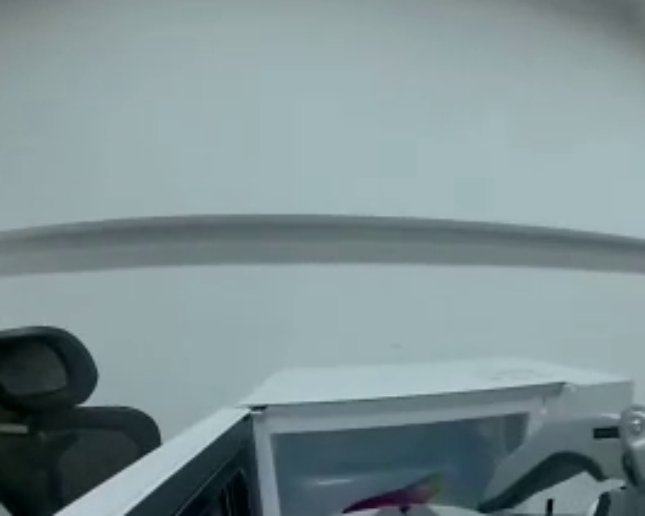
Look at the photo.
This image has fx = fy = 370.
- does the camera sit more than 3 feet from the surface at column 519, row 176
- yes
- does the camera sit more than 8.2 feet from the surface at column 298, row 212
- no
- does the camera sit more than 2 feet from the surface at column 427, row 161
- yes
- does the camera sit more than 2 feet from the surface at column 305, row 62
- yes
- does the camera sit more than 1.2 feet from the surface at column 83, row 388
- yes
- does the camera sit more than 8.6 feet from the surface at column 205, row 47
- no
